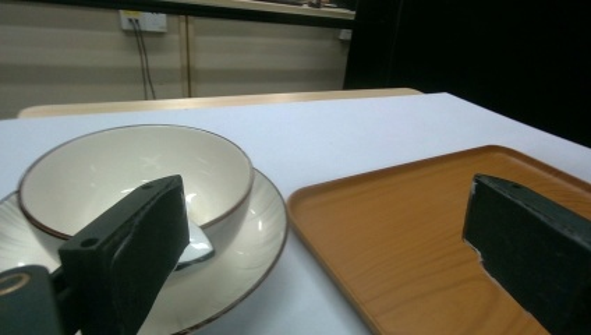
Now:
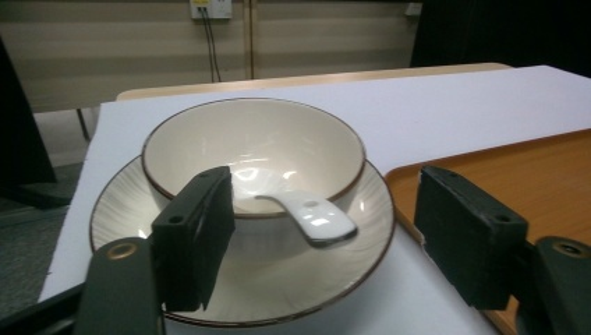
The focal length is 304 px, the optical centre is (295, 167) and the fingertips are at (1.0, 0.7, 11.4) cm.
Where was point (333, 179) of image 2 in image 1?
[225, 201]
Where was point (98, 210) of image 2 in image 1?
out of view
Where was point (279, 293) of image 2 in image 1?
[172, 314]
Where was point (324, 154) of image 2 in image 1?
[221, 176]
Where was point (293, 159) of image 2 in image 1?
[194, 182]
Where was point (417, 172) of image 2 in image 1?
[322, 191]
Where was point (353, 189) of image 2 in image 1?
[238, 211]
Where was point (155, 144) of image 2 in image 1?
[34, 178]
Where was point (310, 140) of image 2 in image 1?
[209, 163]
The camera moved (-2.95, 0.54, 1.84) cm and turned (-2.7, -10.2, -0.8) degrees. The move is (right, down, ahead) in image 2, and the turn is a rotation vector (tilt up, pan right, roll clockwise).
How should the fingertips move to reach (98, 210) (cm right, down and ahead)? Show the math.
Match in image 1: out of view, so can't triangulate
Estimated depth ≈ 17.0 cm
Right of the camera ≈ -11.2 cm
Down from the camera ≈ 2.4 cm
Offset = (right, down, depth) - fingertips = (-11.2, 2.4, 17.0) - (1.0, 0.7, 11.4) = (-12.2, 1.7, 5.6) cm
Between the fingers? no
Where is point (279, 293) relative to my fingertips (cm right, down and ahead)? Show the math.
Match in image 1: (172, 314)
Lens distortion: small
With the camera's turn undone = (172, 314) rotated by (2.7, 10.2, 0.8) degrees = (231, 288)
Disparity in x = 231 - 279 = -48 px
Pixels from centre = 231 - 295 = -64 px
Depth = (focal length * move right - pixels from centre * move ahead) / disparity = (304 * (-2.95) - (-64) * 1.84) / (-48) = (-896.8 - (-117.76)) / (-48) = -779.04 / (-48) = 16.2 cm
Right of the camera = (x - centre x) * depth / focal length = (279 - 295) * 16.2 / 304 = -0.9 cm
Down from the camera = (y - centre y) * depth / focal length = (293 - 167) * 16.2 / 304 = 6.7 cm
Offset = (right, down, depth) - fingertips = (-0.9, 6.7, 16.2) - (1.0, 0.7, 11.4) = (-1.9, 6.0, 4.8) cm
Between the fingers? no
